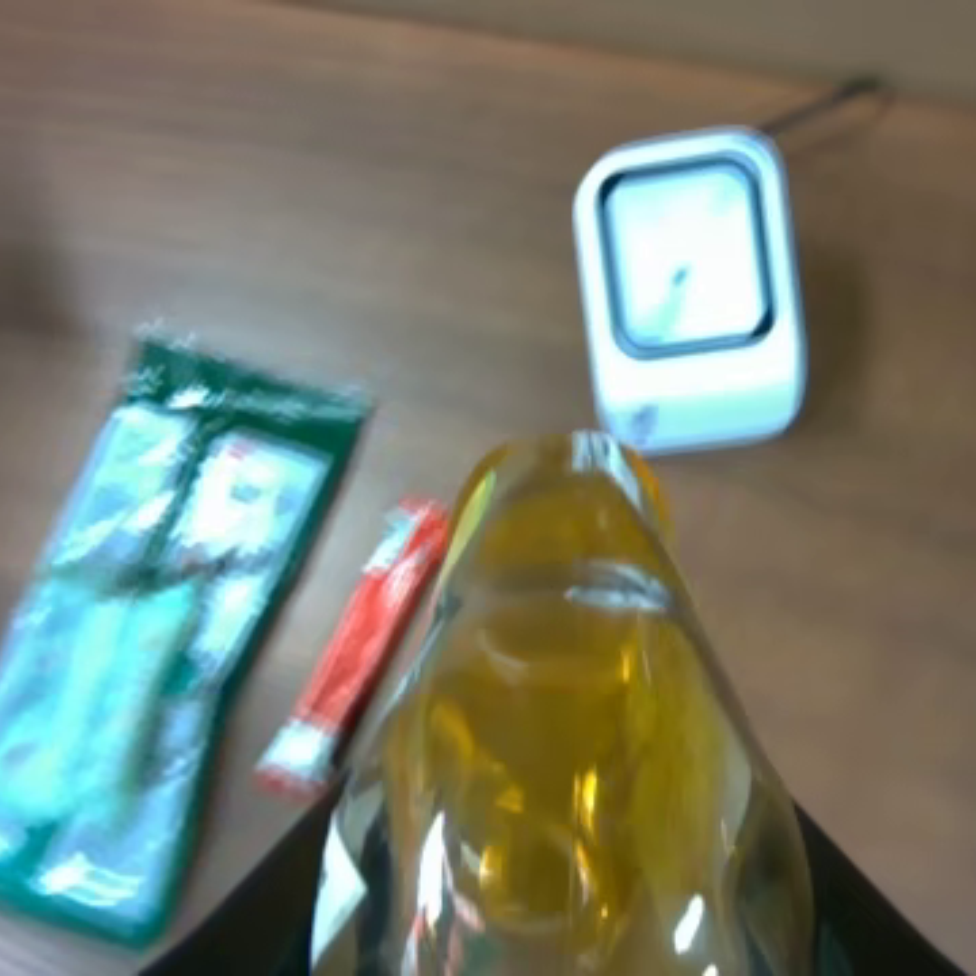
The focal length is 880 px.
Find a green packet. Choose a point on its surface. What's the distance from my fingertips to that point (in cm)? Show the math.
Where the fingertips would meet: pixel (561, 808), depth ≈ 9.5 cm
Green packet: pixel (58, 817), depth ≈ 41.5 cm
Forward = object depth - fingertip depth = 41.5 - 9.5 = 32.0 cm
Right of the fingertips ≈ -24.0 cm
Down from the fingertips ≈ 12.3 cm
Total distance = sqrt(forward^2 + right^2 + down^2) = sqrt(32.0^2 + (-24.0)^2 + 12.3^2) = 41.8 cm
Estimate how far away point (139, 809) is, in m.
0.420
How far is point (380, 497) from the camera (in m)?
0.459
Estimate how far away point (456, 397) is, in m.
0.468
